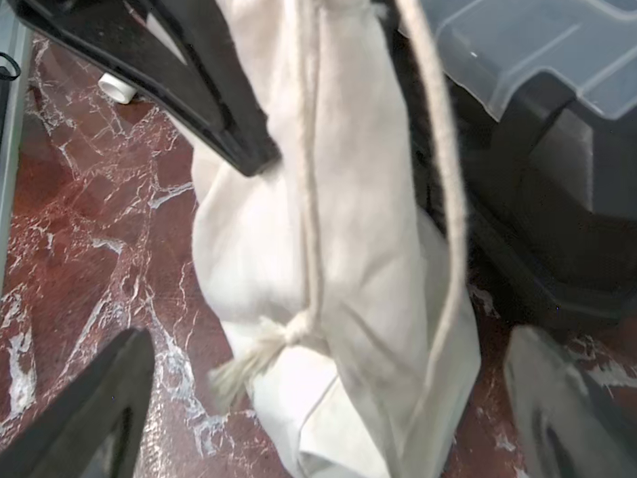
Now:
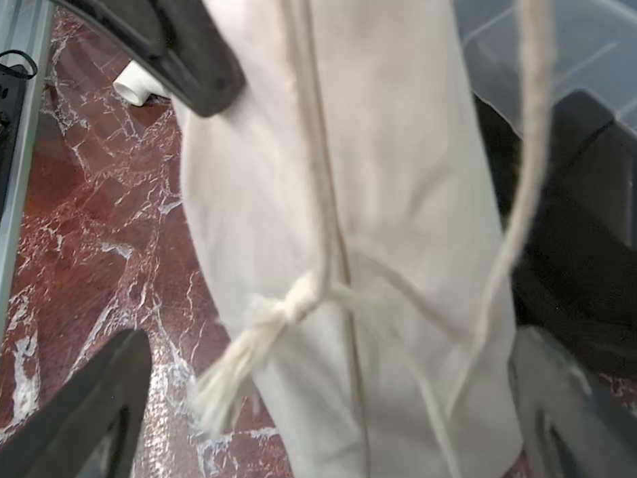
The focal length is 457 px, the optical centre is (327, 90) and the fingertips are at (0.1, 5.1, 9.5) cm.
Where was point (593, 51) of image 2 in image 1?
[558, 33]
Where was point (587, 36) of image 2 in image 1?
[552, 20]
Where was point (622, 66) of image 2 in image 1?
[583, 46]
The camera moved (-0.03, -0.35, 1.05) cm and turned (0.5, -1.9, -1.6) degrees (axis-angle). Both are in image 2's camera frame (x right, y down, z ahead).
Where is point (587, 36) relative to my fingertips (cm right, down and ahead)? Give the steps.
Same point in image 1: (552, 20)
Lens distortion: small
With the camera's turn undone = (552, 20) rotated by (-0.5, 1.9, 1.6) degrees = (573, 30)
Parallax in x = 573 − 587 = -14 px
Pixels from centre = 573 − 327 = 246 px
Depth = (focal length × move right − pixels from centre × move ahead) ÷ parallax = (457 × (-0.03) − 246 × 1.05) ÷ (-14) = (-13.71 − 258.3) ÷ (-14) = -272.01 ÷ (-14) = 19.4 cm
Right of the camera = (x − centre x) × depth ÷ focal length = (587 − 327) × 19.4 ÷ 457 = 11.0 cm
Down from the camera = (y − centre y) × depth ÷ focal length = (36 − 90) × 19.4 ÷ 457 = -2.3 cm
Offset = (right, down, depth) − fingertips = (11.0, -2.3, 19.4) − (0.1, 5.1, 9.5) = (10.9, -7.4, 9.9) cm
If I closed now, would that point be between the fingertips? no
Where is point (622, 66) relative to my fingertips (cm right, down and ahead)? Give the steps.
Same point in image 1: (583, 46)
Lens distortion: small
With the camera's turn undone = (583, 46) rotated by (-0.5, 1.9, 1.6) degrees = (604, 57)
Parallax in x = 604 − 622 = -18 px
Pixels from centre = 604 − 327 = 277 px
Depth = (focal length × move right − pixels from centre × move ahead) ÷ parallax = (457 × (-0.03) − 277 × 1.05) ÷ (-18) = (-13.71 − 290.85) ÷ (-18) = -304.56 ÷ (-18) = 16.9 cm
Right of the camera = (x − centre x) × depth ÷ focal length = (622 − 327) × 16.9 ÷ 457 = 10.9 cm
Down from the camera = (y − centre y) × depth ÷ focal length = (66 − 90) × 16.9 ÷ 457 = -0.9 cm
Offset = (right, down, depth) − fingertips = (10.9, -0.9, 16.9) − (0.1, 5.1, 9.5) = (10.8, -6.0, 7.4) cm
If I closed now, would that point be between the fingertips? no
